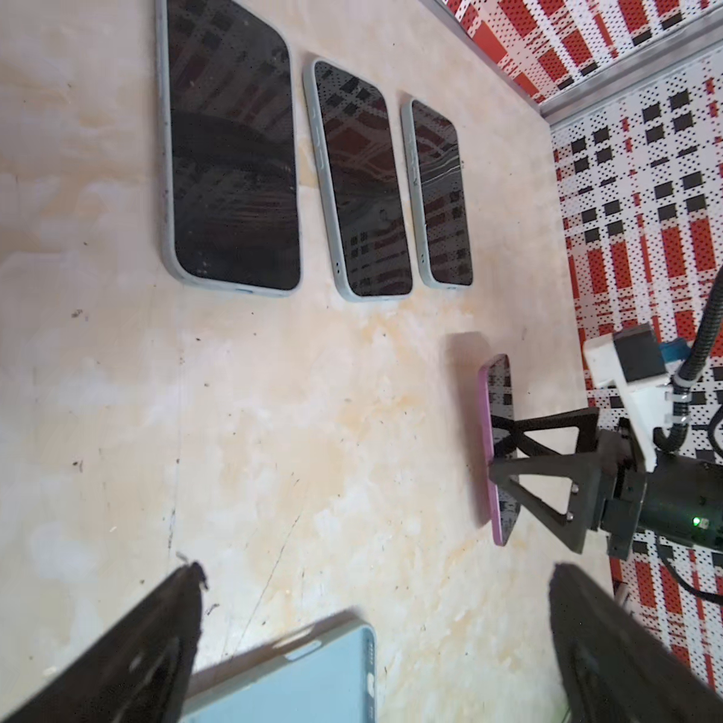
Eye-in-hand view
> Is the phone case at column 350, row 294 aligned with the gripper's forward direction to within 3 cm?
Options: Yes | No
Yes
> In the photo, does the purple phone at column 494, row 380 lie right or left of the phone case at column 350, row 294?
Options: left | right
right
> Would the gripper's fingertips be short of the purple phone at column 494, row 380 after a 50 cm push forward?
Options: No | Yes
No
> Would the gripper fingertips overshoot the phone case at column 350, row 294 given a forward move of 10 cm?
Options: No | Yes
No
